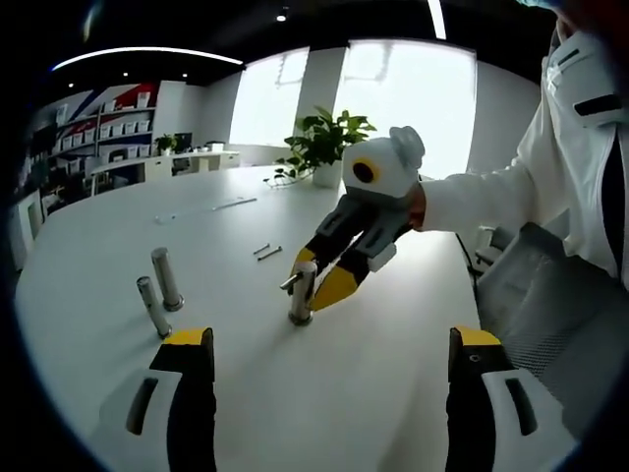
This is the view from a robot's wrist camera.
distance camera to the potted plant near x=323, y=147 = 79.5 cm
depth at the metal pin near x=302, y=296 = 18.4 cm
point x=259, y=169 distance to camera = 114.3 cm
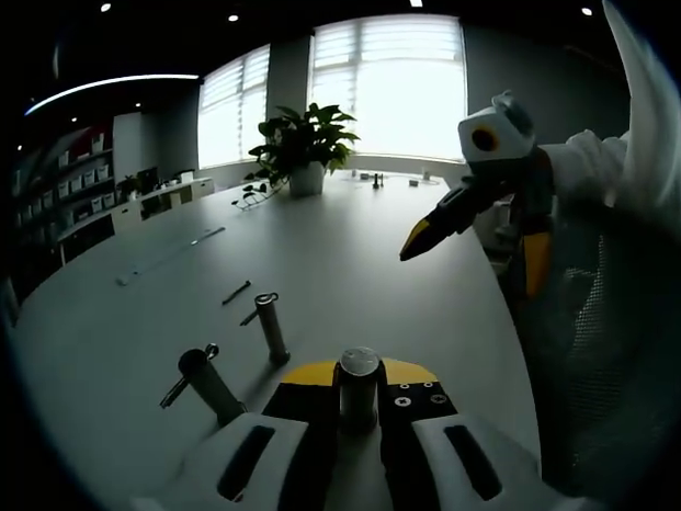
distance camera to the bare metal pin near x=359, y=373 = 10.0 cm
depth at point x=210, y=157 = 327.5 cm
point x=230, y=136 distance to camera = 294.9 cm
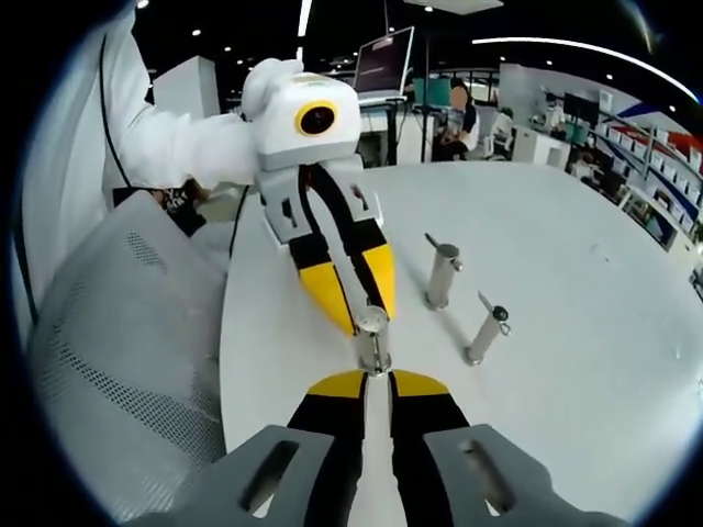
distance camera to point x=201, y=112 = 247.8 cm
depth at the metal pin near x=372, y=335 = 12.9 cm
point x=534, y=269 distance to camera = 24.8 cm
